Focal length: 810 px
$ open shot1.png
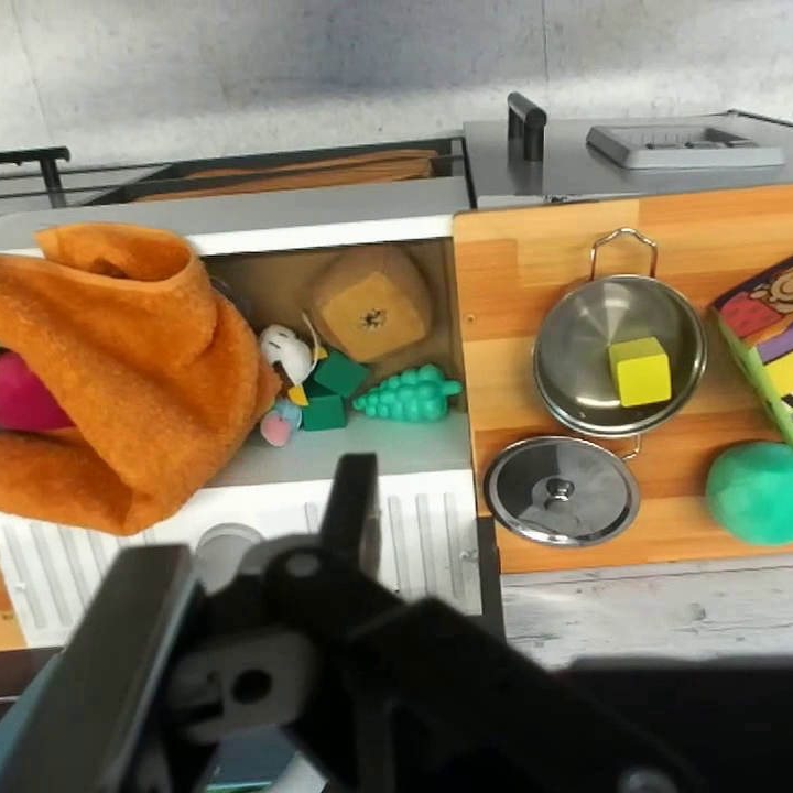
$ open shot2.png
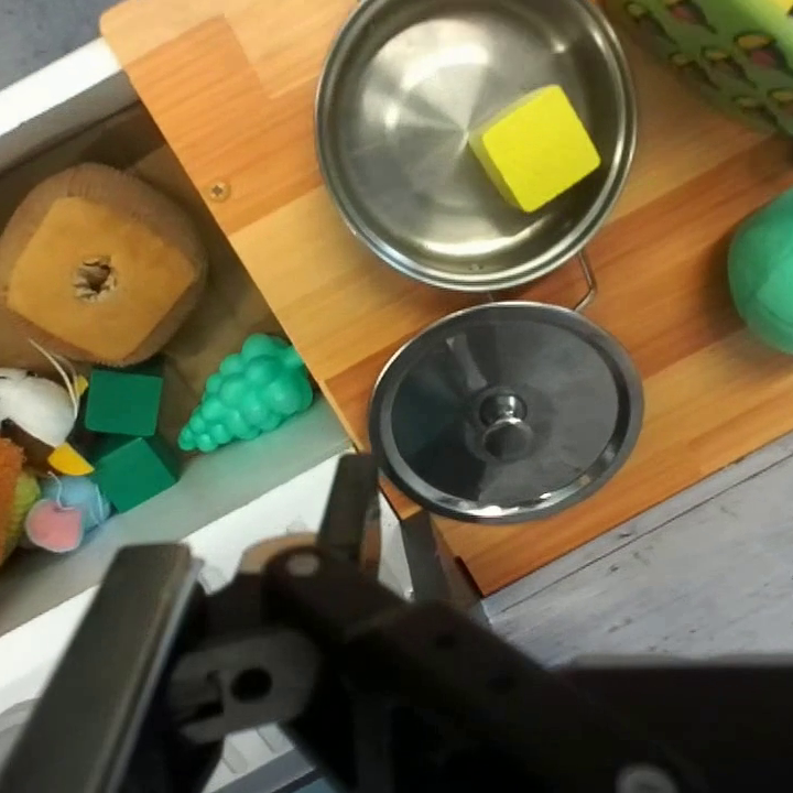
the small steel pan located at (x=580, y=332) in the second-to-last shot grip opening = 10 centimeters
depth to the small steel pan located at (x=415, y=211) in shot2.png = 27 centimeters
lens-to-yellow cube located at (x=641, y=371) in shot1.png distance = 47 centimeters
